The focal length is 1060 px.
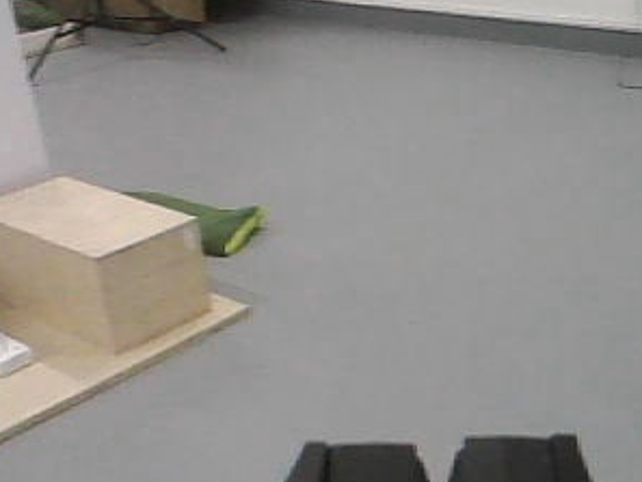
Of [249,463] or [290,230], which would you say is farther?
[290,230]

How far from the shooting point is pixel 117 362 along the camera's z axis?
2057 mm

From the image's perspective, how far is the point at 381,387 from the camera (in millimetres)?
1897

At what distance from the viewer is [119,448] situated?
1.82 m

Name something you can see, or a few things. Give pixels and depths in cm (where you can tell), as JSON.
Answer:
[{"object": "green bag", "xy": [212, 223]}, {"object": "pale wooden box", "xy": [89, 264], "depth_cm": 203.1}]

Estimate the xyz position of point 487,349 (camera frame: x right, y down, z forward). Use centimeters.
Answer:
(31.3, 20.4, 197.8)

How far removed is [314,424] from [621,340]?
600 millimetres

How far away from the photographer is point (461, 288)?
222.9cm

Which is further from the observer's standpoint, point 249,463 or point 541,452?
point 249,463

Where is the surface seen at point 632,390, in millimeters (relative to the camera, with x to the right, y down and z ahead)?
(534, 257, 1788)

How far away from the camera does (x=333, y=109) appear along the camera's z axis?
11.814 feet

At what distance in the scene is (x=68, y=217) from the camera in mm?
2229

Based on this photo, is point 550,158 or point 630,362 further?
point 550,158

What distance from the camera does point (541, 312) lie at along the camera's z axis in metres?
2.09

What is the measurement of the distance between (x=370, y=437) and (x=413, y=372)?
0.694 ft

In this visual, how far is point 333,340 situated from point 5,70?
0.93 metres

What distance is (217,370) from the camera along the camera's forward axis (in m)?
2.02

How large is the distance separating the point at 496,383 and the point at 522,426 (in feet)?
0.63
